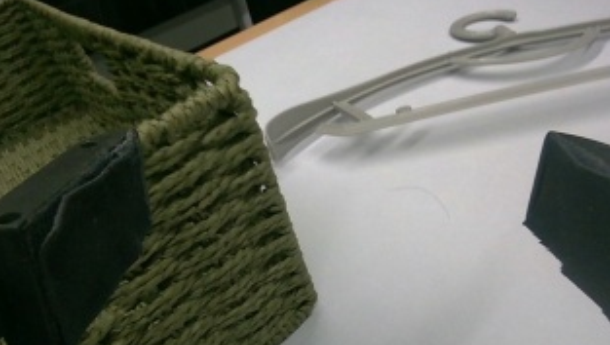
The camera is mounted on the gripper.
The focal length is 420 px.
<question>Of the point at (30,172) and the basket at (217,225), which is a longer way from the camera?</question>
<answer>The point at (30,172)</answer>
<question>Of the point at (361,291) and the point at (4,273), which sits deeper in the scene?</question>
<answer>The point at (361,291)</answer>
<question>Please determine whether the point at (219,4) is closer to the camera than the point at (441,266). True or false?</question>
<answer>False</answer>
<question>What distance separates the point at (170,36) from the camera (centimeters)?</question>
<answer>Around 178.0 centimeters</answer>
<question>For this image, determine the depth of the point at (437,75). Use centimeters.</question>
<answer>Around 35.0 centimeters</answer>
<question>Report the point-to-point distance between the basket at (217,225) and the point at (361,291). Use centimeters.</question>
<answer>Around 9.0 centimeters</answer>
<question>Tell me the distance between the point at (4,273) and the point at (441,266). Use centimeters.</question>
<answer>Around 18.2 centimeters</answer>
